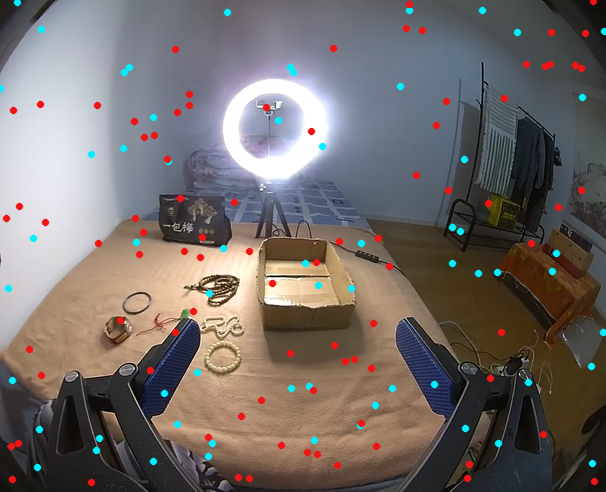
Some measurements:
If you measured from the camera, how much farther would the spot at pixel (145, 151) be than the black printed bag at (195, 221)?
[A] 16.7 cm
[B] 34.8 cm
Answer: [A]
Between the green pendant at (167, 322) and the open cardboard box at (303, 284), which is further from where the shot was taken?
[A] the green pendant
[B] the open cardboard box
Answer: [B]
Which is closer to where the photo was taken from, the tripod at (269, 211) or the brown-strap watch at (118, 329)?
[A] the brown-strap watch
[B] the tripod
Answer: [A]
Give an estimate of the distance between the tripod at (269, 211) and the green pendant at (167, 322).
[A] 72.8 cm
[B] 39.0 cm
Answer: [B]
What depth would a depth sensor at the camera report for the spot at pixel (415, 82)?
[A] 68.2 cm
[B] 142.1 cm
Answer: [B]
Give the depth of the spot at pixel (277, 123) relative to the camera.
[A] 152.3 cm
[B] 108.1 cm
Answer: [A]
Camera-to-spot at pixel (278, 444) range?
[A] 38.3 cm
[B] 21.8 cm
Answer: [B]
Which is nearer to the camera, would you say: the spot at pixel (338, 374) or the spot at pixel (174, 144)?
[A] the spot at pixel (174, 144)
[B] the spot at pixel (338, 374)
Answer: [B]
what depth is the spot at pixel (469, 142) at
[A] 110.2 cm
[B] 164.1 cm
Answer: [B]
